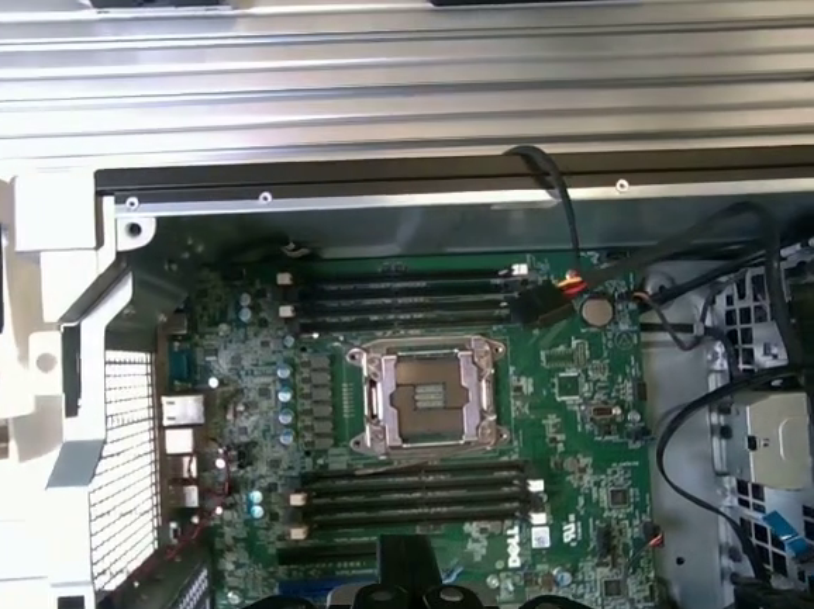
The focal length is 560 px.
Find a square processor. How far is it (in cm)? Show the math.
Location: (427, 386)
Endpoints: (364, 400), (492, 394)
Span in pixels = √((492 − 364)² + (400 − 394)²) = 128 px
True span ≈ 8.3 cm
Distance from the camera = focal length × true span / span in pixels = 560 × 8.3 / 128 = 36.3 cm
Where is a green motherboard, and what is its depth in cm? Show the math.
Location: (530, 498)
Endpoints: (206, 447), (645, 439)
Span in pixels = √((645 − 206)² + (447 − 439)²) = 439 px
True span ≈ 28.5 cm
Distance from the camera = focal length × true span / span in pixels = 560 × 28.5 / 439 = 36.4 cm
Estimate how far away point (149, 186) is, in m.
0.210
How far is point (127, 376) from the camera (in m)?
0.286
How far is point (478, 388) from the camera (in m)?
0.359
